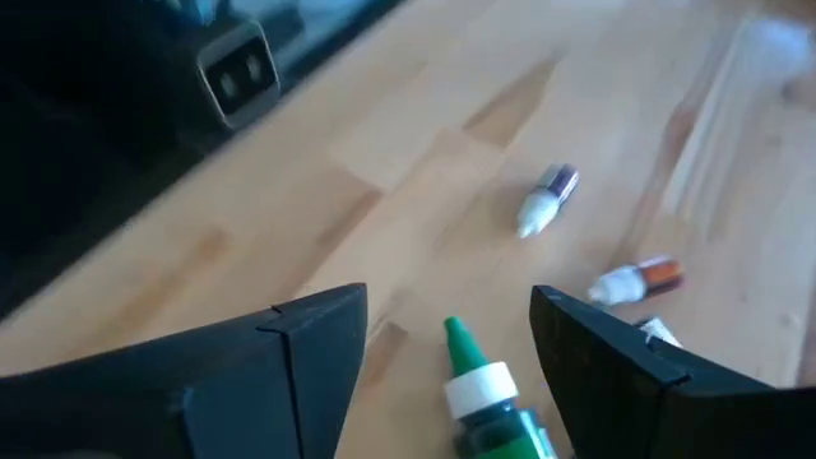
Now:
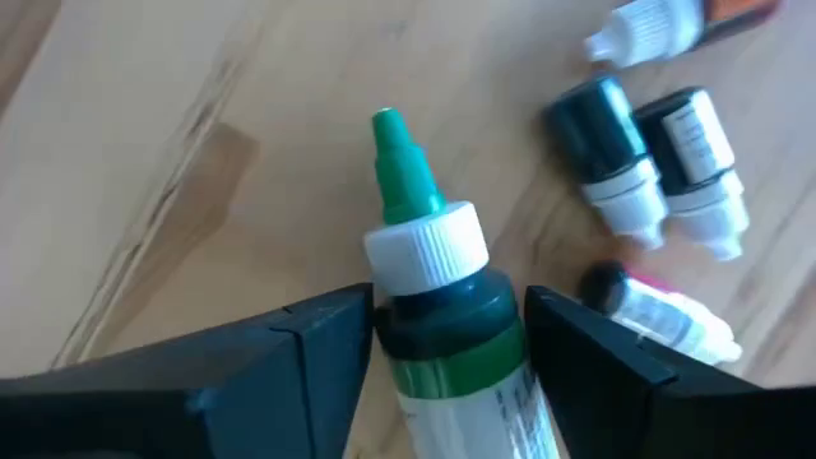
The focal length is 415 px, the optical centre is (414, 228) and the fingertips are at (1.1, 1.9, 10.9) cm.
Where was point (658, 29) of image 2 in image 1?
[622, 286]
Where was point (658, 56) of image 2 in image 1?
[626, 300]
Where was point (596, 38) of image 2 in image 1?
[591, 290]
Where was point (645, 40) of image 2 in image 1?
[616, 291]
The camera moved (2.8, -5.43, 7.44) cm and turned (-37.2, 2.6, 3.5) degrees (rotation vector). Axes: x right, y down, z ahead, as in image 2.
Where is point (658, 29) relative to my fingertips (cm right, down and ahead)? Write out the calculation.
Match in image 1: (622, 286)
Lens distortion: small
With the camera's turn undone = (622, 286) rotated by (37.2, -2.6, -3.5) degrees = (621, -17)
Disparity in y = -17 - 29 = -46 px
Pixels from centre = -17 - 228 = -245 px
Depth = (focal length * move down - pixels from centre * move ahead) / disparity = (415 * (-5.43) - (-245) * 7.44) / (-46) = (-2253.45 - (-1822.8)) / (-46) = -430.65 / (-46) = 9.4 cm
Right of the camera = (x - centre x) * depth / focal length = (658 - 414) * 9.4 / 415 = 5.5 cm
Down from the camera = (y - centre y) * depth / focal length = (29 - 228) * 9.4 / 415 = -4.5 cm
Offset = (right, down, depth) - fingertips = (5.5, -4.5, 9.4) - (1.1, 1.9, 10.9) = (4.4, -6.4, -1.5) cm
Is that point where the fingertips would close? no
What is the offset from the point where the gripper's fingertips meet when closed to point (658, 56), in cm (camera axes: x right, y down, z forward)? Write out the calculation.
Match in image 1: (626, 300)
Lens distortion: small
With the camera's turn undone = (626, 300) rotated by (37.2, -2.6, -3.5) degrees = (621, 0)
Disparity in y = 0 - 56 = -56 px
Pixels from centre = 0 - 228 = -228 px
Depth = (focal length * move down - pixels from centre * move ahead) / disparity = (415 * (-5.43) - (-228) * 7.44) / (-56) = (-2253.45 - (-1696.32)) / (-56) = -557.13 / (-56) = 9.9 cm
Right of the camera = (x - centre x) * depth / focal length = (658 - 414) * 9.9 / 415 = 5.8 cm
Down from the camera = (y - centre y) * depth / focal length = (56 - 228) * 9.9 / 415 = -4.1 cm
Offset = (right, down, depth) - fingertips = (5.8, -4.1, 9.9) - (1.1, 1.9, 10.9) = (4.7, -6.0, -1.0) cm
Is that point where the fingertips would close? no
